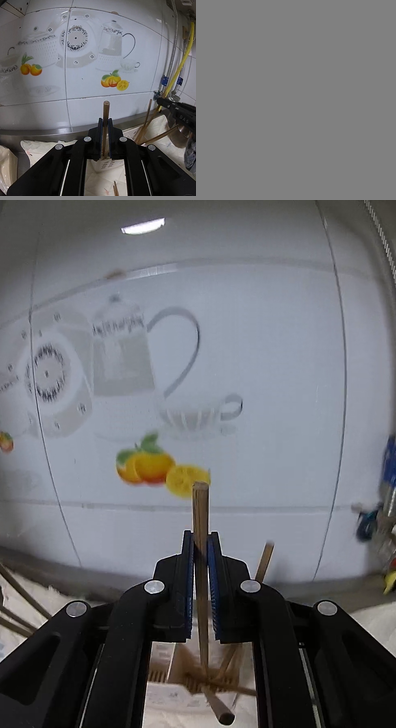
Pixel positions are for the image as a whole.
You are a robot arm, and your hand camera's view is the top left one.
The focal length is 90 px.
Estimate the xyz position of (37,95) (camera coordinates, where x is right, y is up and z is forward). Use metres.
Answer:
(-0.165, 0.006, 0.216)

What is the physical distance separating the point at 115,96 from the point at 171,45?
35.8cm

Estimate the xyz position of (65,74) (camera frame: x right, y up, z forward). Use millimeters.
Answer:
(-82, 58, 218)

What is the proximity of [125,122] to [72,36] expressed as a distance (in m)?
0.339

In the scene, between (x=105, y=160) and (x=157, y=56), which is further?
(x=157, y=56)

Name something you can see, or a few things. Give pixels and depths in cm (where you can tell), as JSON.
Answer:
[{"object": "white cloth", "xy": [107, 184]}, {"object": "upright wooden chopstick", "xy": [106, 111]}, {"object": "white slotted utensil holder", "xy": [109, 163], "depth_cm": 21.0}]

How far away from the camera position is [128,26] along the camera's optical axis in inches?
7.71

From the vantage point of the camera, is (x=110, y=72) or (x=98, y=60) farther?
(x=110, y=72)

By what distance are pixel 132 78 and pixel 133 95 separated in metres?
0.069

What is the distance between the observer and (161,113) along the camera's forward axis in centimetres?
44.2

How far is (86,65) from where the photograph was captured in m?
0.224

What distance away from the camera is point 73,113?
0.282 meters

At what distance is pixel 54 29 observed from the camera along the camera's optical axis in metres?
0.154

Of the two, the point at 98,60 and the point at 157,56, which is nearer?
the point at 98,60

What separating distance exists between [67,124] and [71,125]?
0.013 m

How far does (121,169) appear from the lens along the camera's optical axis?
0.847ft

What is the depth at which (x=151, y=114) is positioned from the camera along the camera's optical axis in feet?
1.316

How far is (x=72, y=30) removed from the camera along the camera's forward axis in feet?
0.556
